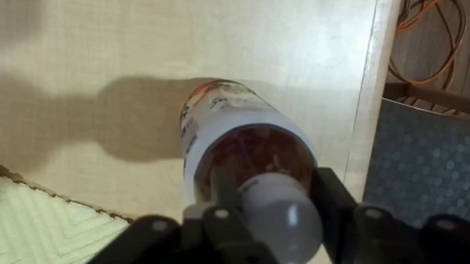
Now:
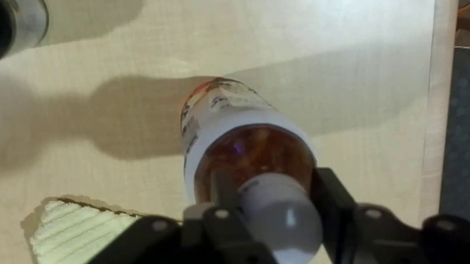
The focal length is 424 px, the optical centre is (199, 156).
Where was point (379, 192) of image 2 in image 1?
hidden
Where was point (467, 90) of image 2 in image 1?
[410, 148]
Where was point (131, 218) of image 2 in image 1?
[31, 190]
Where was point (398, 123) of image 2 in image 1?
[323, 142]
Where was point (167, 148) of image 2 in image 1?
[83, 122]
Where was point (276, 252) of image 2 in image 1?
moved
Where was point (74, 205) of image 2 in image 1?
out of view
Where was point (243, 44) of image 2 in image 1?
[179, 28]
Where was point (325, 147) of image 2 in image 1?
hidden
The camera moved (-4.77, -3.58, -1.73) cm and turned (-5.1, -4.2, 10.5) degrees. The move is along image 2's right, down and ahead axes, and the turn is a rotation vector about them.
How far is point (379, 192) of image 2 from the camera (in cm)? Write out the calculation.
Match in image 1: hidden, so can't triangulate
Depth ≈ 39.3 cm
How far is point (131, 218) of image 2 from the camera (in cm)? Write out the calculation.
Match in image 1: (31, 190)
Lens distortion: small
With the camera's turn undone = (31, 190) rotated by (5.1, 4.2, -10.5) degrees = (72, 178)
Parallax in x = 72 − 131 = -59 px
Pixels from centre = 72 − 199 = -127 px
Depth = (focal length × move right − pixels from centre × move ahead) / parallax = (424 × (-4.77) − (-127) × (-1.73)) / (-59) = (-2022.48 − 219.71) / (-59) = -2242.19 / (-59) = 38.0 cm
